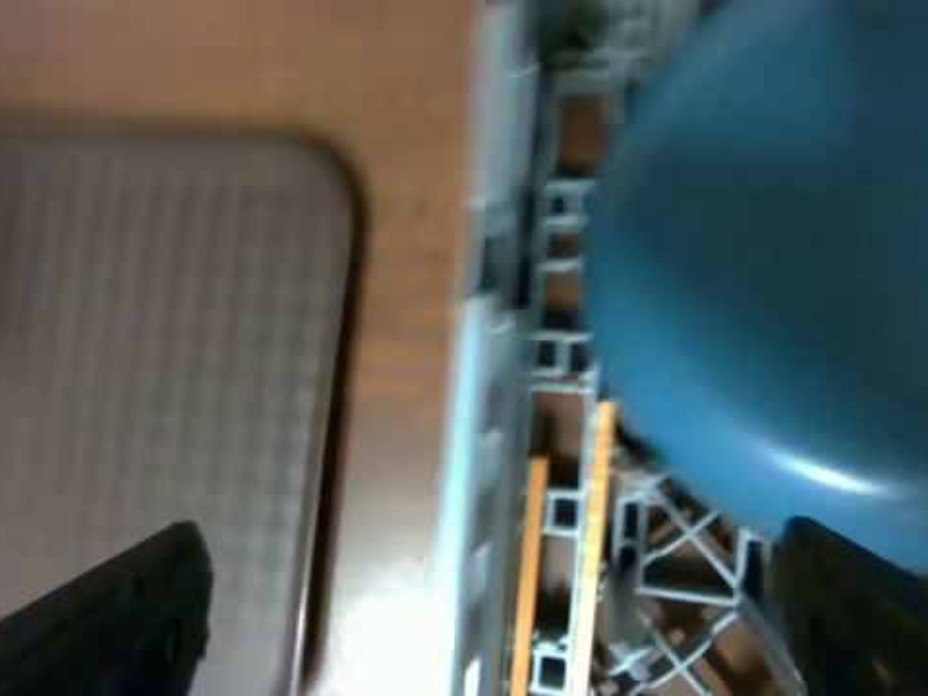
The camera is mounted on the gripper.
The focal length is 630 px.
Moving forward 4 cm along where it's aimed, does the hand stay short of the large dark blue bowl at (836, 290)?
Yes.
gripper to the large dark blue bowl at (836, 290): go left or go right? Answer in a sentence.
Compared with the jaws, the large dark blue bowl at (836, 290) is off to the right.
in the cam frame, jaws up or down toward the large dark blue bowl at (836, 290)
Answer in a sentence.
In the camera picture, the jaws need to travel toward the large dark blue bowl at (836, 290) by going up.
